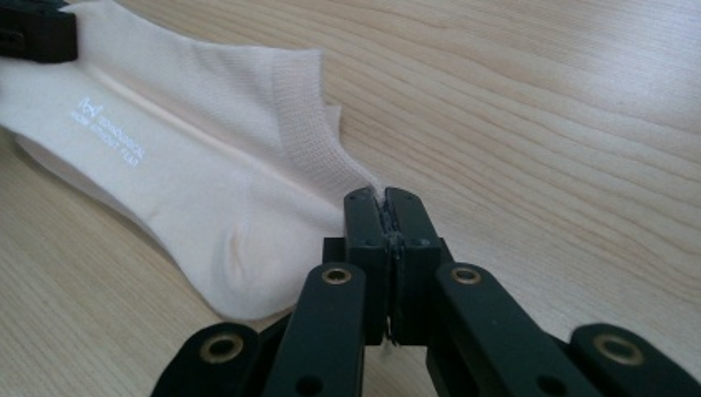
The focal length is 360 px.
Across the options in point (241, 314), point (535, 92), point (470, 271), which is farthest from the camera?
point (535, 92)

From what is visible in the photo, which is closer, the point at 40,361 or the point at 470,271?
the point at 470,271

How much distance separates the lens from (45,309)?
0.446 ft

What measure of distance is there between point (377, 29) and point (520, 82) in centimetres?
7.8

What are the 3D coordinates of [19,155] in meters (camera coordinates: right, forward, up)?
(-0.164, 0.177, 0.021)

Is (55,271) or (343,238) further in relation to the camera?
(55,271)

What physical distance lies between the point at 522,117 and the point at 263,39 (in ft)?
0.457

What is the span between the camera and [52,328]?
132mm

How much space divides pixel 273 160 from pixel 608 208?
4.88 inches

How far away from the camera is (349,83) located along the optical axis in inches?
6.86

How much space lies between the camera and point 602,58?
0.539 ft

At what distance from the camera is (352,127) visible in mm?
162

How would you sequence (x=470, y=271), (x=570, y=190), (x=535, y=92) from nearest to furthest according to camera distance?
(x=470, y=271), (x=570, y=190), (x=535, y=92)

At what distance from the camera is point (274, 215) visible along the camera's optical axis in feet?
0.411

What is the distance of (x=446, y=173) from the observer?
145 mm

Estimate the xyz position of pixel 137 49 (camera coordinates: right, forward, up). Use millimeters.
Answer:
(-92, 155, 65)

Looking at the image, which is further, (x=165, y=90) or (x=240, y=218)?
(x=165, y=90)

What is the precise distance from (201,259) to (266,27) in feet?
0.468

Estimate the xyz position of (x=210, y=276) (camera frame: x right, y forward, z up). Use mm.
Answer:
(-46, 118, -26)

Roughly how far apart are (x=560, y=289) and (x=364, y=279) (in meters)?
0.084

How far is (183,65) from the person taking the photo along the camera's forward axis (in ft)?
0.492

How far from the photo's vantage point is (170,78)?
15.0 cm

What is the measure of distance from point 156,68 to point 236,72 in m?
0.044
